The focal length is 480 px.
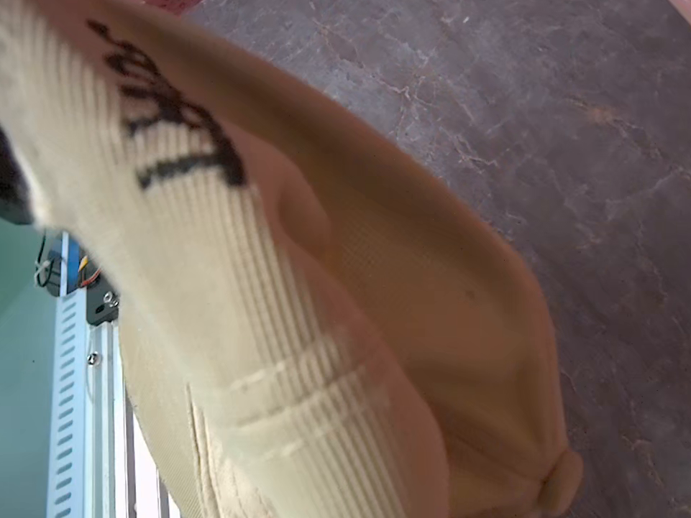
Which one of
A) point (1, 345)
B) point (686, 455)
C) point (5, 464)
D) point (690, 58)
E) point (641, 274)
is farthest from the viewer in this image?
point (1, 345)

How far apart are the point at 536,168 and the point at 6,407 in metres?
0.503

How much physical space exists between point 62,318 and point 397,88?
0.366m

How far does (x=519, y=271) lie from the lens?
0.329 ft

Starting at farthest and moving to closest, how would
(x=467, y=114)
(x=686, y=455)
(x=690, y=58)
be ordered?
(x=467, y=114) > (x=690, y=58) > (x=686, y=455)

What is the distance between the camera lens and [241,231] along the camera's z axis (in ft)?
0.186

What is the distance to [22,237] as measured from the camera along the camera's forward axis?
22.64 inches

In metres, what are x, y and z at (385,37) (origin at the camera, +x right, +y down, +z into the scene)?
(0.038, -0.180, 0.429)

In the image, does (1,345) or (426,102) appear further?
(1,345)

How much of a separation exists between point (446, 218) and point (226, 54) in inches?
1.90

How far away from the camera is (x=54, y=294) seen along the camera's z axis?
0.503m

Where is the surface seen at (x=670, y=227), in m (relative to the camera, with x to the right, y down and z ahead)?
(0.187, -0.017, 0.257)

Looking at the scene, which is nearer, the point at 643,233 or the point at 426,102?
the point at 643,233

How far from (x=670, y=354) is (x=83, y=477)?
42.4cm

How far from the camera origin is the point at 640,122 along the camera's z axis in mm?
289

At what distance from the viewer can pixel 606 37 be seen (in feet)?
1.057

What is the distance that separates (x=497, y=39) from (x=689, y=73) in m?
0.138

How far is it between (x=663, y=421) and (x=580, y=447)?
43 mm

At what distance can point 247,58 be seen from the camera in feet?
0.282

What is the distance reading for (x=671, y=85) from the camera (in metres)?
0.287

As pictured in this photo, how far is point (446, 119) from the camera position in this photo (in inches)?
14.33

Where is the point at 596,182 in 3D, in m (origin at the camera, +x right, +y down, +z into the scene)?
(0.158, -0.044, 0.289)

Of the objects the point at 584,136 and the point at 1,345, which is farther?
the point at 1,345
